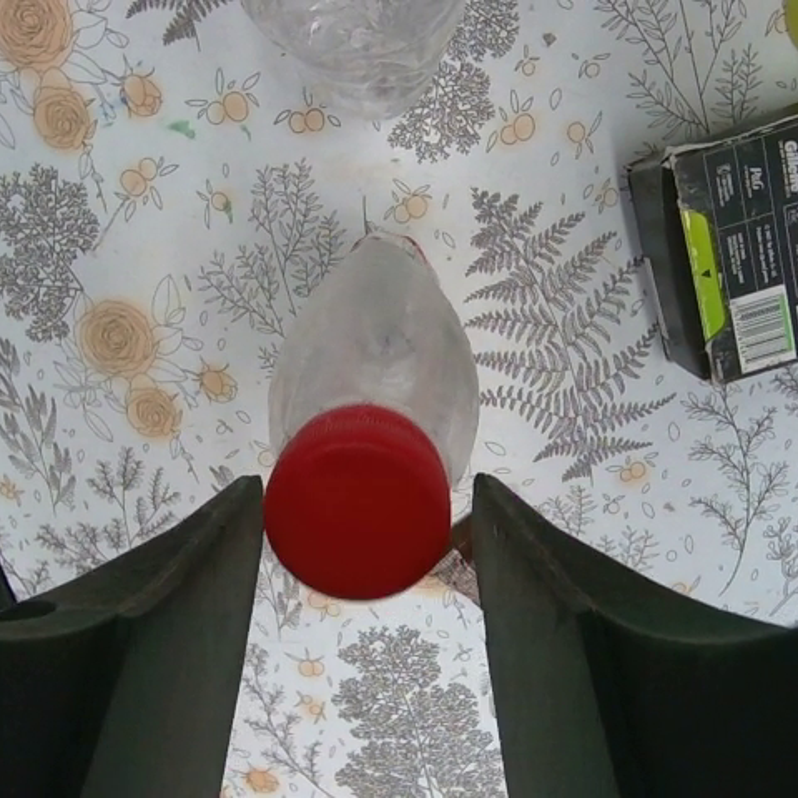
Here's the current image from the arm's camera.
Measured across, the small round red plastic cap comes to 3 cm.
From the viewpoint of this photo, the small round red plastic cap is 12 cm away.
